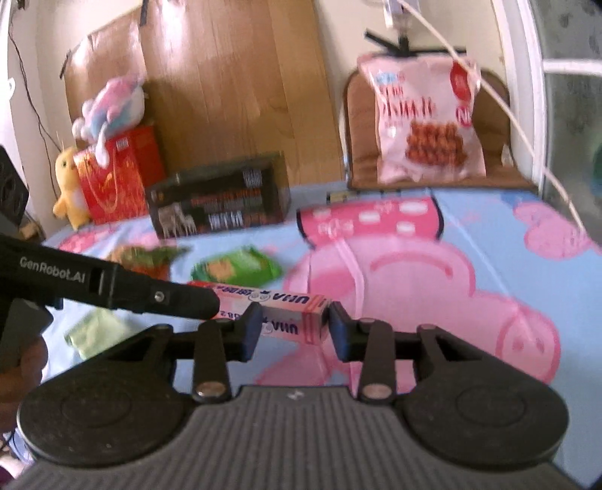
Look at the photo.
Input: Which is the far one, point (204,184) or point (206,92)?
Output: Point (206,92)
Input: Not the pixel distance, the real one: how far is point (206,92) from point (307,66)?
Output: Approx. 21.9 centimetres
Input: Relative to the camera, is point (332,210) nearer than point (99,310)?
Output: No
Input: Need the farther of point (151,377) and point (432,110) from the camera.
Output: Point (432,110)
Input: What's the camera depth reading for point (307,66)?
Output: Approx. 46.1 centimetres
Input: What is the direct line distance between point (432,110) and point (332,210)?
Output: Approx. 24.3 centimetres
